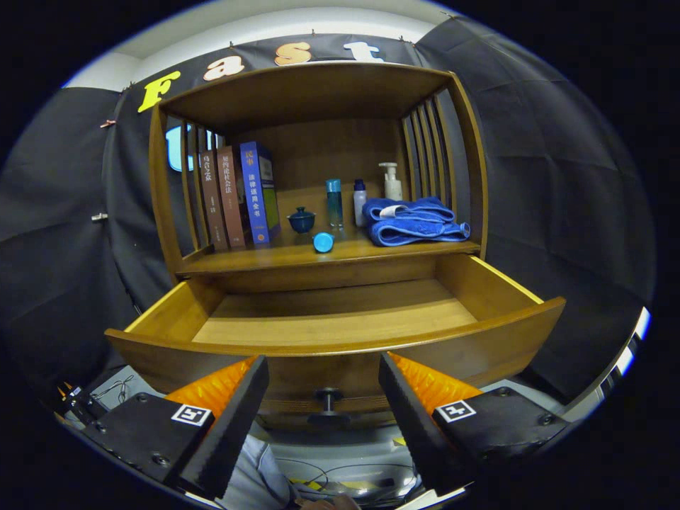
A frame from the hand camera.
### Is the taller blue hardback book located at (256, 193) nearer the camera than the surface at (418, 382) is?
No

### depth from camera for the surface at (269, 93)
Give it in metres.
Somewhere near 0.365 m.

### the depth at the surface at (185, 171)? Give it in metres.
Depth: 0.404 m.

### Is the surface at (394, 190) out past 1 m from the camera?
No

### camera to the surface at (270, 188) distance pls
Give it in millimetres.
Estimated at 582 mm.

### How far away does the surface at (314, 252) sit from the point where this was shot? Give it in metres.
Somewhere near 0.371 m.

